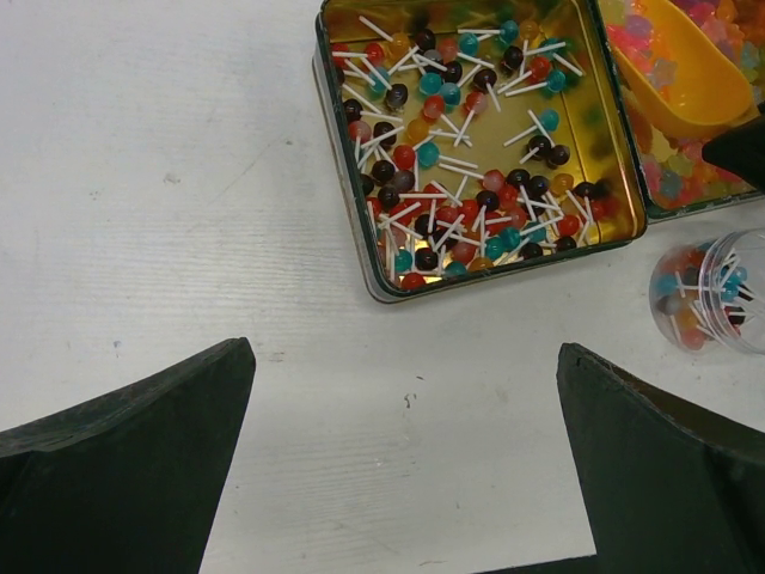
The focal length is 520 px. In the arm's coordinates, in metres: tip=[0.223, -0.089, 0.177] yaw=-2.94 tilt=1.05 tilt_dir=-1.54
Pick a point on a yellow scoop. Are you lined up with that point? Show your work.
Yellow scoop: at (708, 107)
Where the gripper would land if it went straight down: (337, 358)
Error right in the image ≈ 0.227 m
Error up in the image ≈ 0.163 m
Image right, in the arm's axes = (cos(yaw), sin(yaw)) = (cos(-2.94), sin(-2.94)) = (-0.980, -0.200)
Image up, in the arm's axes = (-sin(yaw), cos(yaw)) = (0.200, -0.980)
Move = error right × image right + error up × image up = 0.227 × (-0.980, -0.200) + 0.163 × (0.200, -0.980) = (-0.190, -0.205) m
New position = tip + move = (0.223, -0.089) + (-0.190, -0.205) = (0.033, -0.294) m
Length of the move = √((-0.190)² + (-0.205)²) = 0.280 m
Lined up (within 0.02 m)? 0.280 ≥ 0.02, so no
